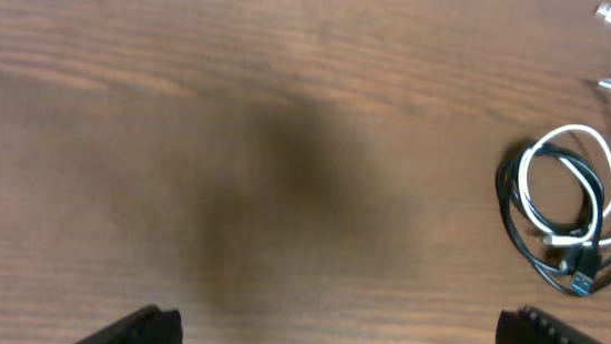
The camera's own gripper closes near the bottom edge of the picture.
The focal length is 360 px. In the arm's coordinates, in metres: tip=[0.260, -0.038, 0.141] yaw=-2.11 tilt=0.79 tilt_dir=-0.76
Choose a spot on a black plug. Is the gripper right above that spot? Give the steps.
Black plug: pixel (589, 260)
Going straight down, the gripper lands at: (290, 319)
Error right in the picture ≈ 0.225 m
Error up in the picture ≈ 0.043 m
Picture right, in the arm's axes = (cos(yaw), sin(yaw)) = (cos(-2.11), sin(-2.11)) = (-0.513, -0.858)
Picture up, in the arm's axes = (-sin(yaw), cos(yaw)) = (0.858, -0.513)
Move = error right * picture right + error up * picture up = 0.225 * (-0.513, -0.858) + 0.043 * (0.858, -0.513) = (-0.079, -0.215) m
New position = tip + move = (0.260, -0.038) + (-0.079, -0.215) = (0.181, -0.253) m
Distance to move = sqrt((-0.079)^2 + (-0.215)^2) = 0.229 m
Lined up (within 0.02 m)? 0.229 >= 0.02, so no
